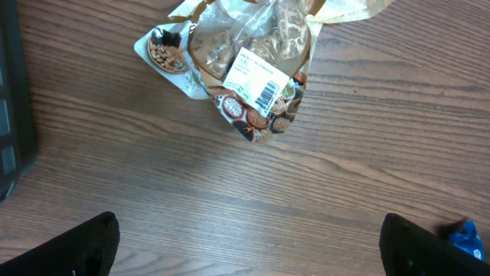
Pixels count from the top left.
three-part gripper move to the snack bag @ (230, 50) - left: 0.5 inches, then up: 1.9 inches, then forward: 5.4 inches
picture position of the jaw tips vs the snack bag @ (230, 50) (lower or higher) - lower
